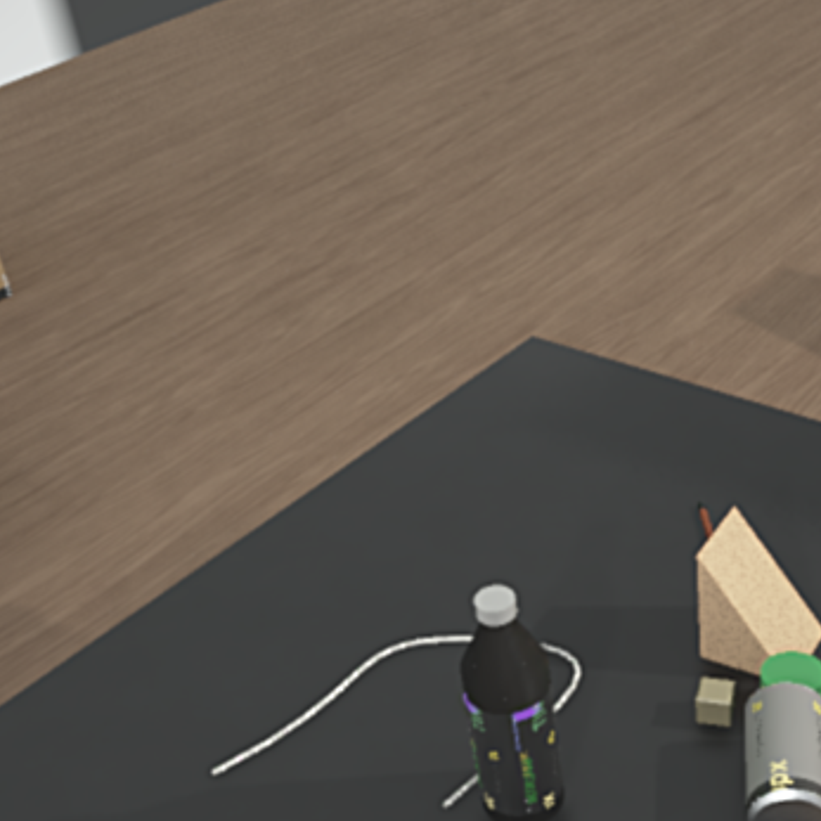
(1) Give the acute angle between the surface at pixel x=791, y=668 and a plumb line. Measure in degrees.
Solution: 90°
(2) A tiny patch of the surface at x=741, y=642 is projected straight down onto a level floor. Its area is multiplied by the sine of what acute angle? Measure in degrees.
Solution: 1°
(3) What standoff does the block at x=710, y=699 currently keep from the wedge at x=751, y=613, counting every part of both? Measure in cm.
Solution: 4 centimetres
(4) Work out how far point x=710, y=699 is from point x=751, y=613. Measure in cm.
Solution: 9 centimetres
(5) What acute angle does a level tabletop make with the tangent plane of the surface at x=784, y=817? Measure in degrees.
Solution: 90°
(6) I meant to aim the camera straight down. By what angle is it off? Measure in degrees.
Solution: 59°
